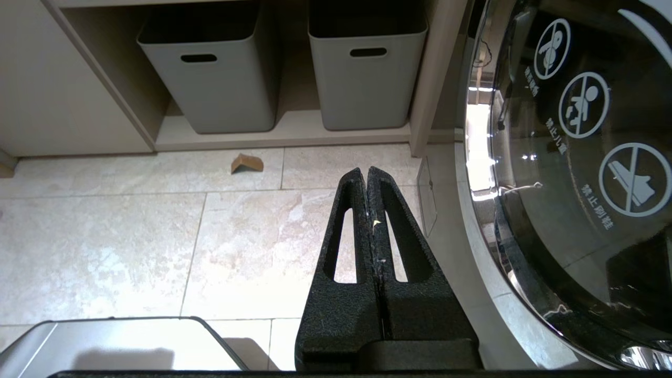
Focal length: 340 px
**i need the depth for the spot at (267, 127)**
It's roughly 37.3 in from the lens.

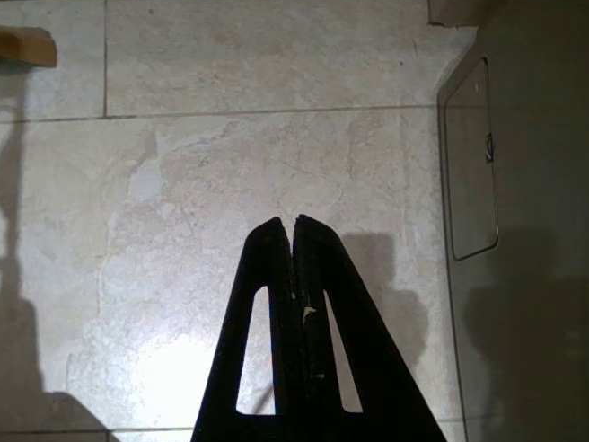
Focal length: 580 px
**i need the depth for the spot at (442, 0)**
It's roughly 24.5 in from the lens.

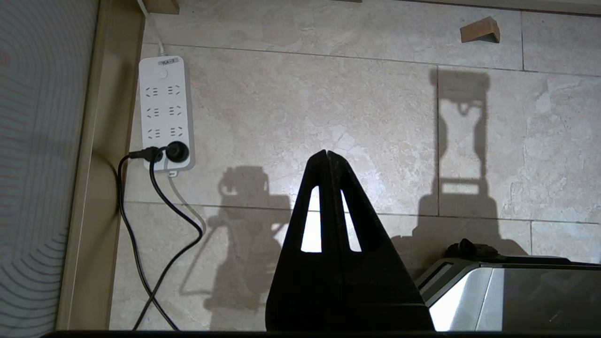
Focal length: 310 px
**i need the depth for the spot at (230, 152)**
It's roughly 24.4 in from the lens.

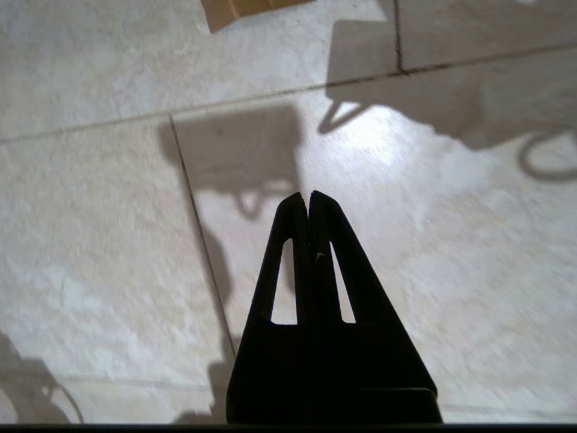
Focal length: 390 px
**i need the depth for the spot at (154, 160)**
It's roughly 14.5 in from the lens.

